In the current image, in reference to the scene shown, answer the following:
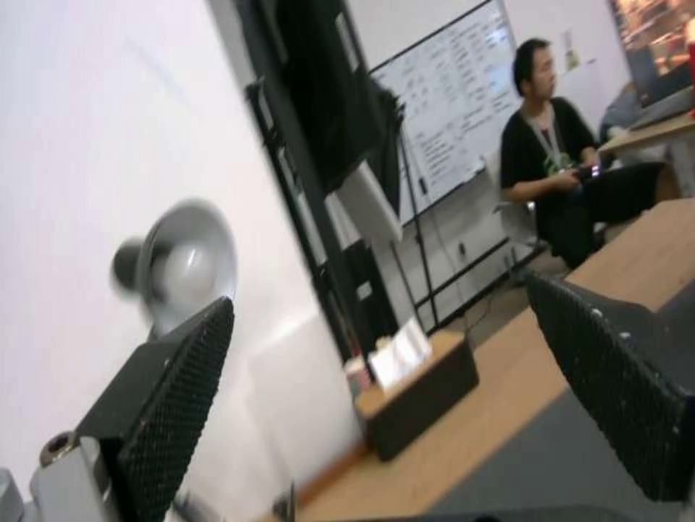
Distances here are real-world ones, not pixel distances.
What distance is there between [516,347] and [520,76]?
69.94 inches

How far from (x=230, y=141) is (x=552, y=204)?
1.970 metres

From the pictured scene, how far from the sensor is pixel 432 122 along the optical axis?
9.277 feet

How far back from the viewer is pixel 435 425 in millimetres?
650

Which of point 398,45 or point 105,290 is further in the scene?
point 398,45

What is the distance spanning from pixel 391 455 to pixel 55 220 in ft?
2.226

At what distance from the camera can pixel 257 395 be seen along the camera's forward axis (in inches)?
25.34

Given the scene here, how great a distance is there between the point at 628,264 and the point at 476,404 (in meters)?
0.444

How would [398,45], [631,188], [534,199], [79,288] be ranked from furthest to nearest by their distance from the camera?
[398,45] → [534,199] → [631,188] → [79,288]

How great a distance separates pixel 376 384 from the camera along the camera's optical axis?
2.238 ft

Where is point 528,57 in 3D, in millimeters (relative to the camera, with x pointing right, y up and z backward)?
(1037, 882, -2007)

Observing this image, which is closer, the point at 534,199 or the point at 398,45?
the point at 534,199

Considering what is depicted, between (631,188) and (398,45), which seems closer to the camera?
(631,188)

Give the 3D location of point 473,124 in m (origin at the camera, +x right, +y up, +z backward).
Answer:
(1.034, 0.853, -2.882)

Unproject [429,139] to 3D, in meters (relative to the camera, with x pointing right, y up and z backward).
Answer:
(0.669, 0.746, -2.838)

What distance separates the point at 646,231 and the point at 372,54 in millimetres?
2408

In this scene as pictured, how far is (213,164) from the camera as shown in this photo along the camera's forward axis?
26.93 inches

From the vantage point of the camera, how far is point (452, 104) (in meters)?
2.838

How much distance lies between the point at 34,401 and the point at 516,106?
10.665 ft

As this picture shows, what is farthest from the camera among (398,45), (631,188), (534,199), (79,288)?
(398,45)

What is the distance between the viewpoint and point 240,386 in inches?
25.33

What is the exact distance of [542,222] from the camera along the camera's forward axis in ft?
6.839

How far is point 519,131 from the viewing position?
2155mm
